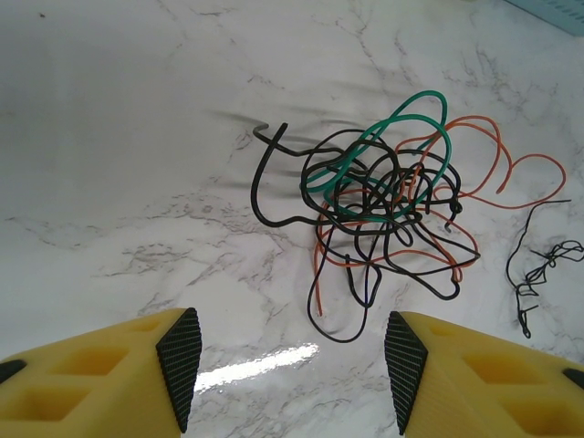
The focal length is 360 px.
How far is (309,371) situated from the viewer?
225 millimetres

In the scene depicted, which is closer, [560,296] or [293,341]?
[293,341]

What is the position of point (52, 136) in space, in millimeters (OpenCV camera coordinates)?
(-106, -36, 157)

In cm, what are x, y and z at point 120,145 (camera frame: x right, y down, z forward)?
(-8.2, -3.5, 17.1)

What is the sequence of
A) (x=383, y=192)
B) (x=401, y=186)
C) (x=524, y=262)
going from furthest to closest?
(x=524, y=262) → (x=383, y=192) → (x=401, y=186)

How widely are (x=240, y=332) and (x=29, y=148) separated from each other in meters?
0.14

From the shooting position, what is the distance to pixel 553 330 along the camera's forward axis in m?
0.38

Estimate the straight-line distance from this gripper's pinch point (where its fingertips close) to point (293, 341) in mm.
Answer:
132

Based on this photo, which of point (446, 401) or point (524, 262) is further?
point (524, 262)

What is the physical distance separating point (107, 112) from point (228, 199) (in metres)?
0.07

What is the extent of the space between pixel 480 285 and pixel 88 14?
1.116 ft

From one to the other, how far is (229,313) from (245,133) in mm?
102

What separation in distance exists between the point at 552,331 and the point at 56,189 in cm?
46.5

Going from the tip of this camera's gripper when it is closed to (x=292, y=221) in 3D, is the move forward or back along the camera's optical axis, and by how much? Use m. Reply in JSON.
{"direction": "forward", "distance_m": 0.094}

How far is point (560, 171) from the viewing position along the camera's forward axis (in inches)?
15.31

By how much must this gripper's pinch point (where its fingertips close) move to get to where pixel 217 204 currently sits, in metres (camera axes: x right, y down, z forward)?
(-0.041, -0.037, 0.100)

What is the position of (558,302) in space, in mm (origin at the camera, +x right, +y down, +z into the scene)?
(294, 92, 385)

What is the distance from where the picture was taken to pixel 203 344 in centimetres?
19.1

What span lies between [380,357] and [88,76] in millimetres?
246

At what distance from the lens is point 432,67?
284mm

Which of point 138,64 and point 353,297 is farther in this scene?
point 353,297

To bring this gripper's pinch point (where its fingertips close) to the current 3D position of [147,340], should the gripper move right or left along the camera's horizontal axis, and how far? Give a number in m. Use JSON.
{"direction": "left", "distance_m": 0.031}

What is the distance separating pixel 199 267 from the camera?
19.0cm

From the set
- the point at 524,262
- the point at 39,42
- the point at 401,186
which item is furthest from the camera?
the point at 524,262

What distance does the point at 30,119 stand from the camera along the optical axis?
15.3 centimetres

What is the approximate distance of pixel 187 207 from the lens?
18.7cm

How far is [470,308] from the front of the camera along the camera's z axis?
0.31 meters
